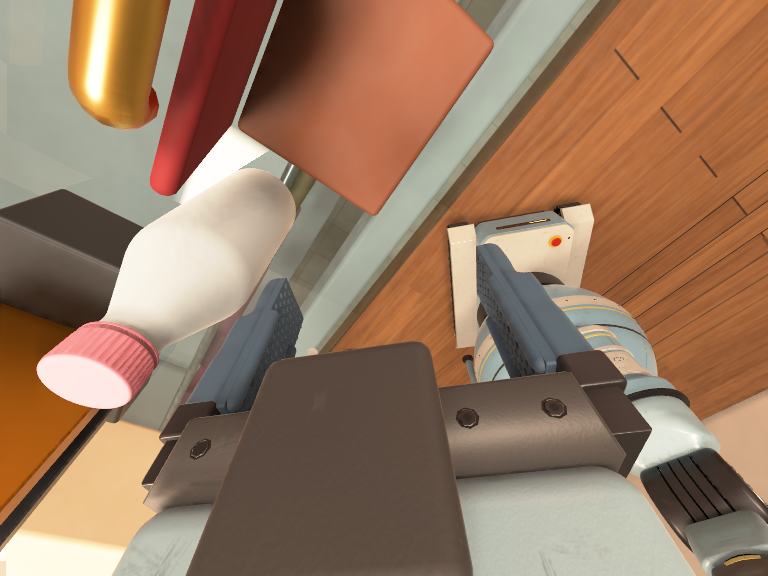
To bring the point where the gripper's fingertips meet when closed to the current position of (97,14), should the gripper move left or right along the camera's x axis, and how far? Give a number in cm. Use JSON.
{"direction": "left", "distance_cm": 6.2}

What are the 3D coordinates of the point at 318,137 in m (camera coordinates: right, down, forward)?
(-0.047, -0.108, 0.218)

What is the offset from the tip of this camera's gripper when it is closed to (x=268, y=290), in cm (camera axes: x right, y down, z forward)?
(-5.5, 0.3, -1.3)

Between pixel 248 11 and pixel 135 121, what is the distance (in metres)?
0.064

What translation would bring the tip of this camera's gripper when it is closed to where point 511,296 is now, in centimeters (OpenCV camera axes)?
(4.7, 0.5, -4.8)

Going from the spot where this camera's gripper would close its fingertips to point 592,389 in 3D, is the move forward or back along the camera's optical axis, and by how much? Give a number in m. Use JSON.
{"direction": "back", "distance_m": 0.083}

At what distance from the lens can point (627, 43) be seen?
37.92 inches

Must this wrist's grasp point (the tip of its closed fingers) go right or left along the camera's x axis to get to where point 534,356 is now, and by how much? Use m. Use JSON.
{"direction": "right", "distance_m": 0.044}

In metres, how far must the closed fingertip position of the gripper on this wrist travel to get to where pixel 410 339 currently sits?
1.542

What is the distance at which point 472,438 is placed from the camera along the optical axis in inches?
2.39

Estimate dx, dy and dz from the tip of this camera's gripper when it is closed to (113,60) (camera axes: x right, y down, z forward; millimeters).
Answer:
(-64, -52, -87)

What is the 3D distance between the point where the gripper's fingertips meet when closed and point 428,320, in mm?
1463

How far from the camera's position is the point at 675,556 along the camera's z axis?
43 millimetres

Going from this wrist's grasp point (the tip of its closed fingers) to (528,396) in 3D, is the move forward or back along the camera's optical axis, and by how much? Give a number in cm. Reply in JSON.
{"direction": "back", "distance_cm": 9.2}

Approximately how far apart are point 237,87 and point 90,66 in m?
0.105

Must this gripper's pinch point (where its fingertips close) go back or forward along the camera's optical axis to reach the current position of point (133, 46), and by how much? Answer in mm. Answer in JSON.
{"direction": "back", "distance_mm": 86}

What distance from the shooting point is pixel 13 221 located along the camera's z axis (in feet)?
0.793

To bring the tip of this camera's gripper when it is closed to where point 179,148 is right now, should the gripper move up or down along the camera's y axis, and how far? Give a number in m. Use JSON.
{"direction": "up", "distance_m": 0.049}

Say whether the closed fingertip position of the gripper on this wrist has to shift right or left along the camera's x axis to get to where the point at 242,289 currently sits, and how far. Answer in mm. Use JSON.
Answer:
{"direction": "left", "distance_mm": 89}

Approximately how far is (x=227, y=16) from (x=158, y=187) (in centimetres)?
6.4
